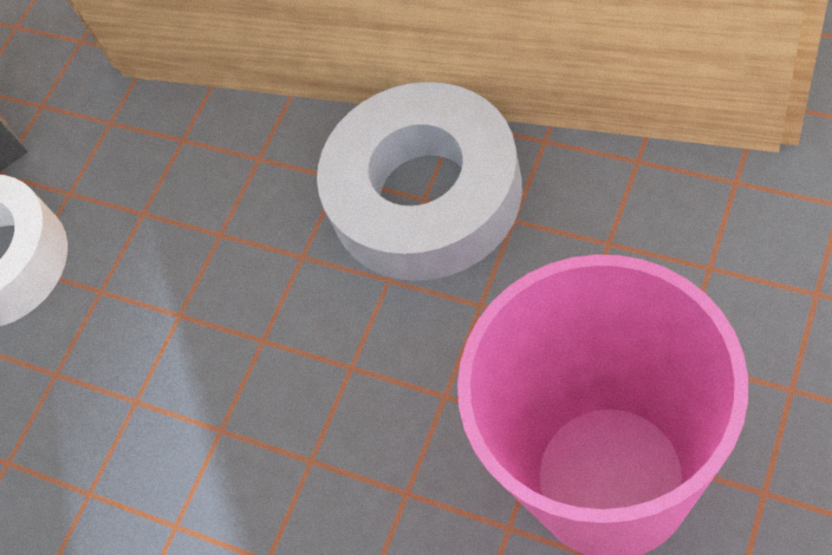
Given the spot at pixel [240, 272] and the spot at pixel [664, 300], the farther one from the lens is the spot at pixel [240, 272].
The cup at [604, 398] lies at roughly 324 mm from the camera.
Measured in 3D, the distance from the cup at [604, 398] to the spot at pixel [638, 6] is 114 mm.
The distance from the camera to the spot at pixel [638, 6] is 319 mm.
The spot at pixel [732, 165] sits 364 mm from the camera.
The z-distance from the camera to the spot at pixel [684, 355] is 283 mm.
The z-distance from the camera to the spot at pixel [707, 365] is 272 mm.
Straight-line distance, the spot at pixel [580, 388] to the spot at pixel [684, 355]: 43 mm.
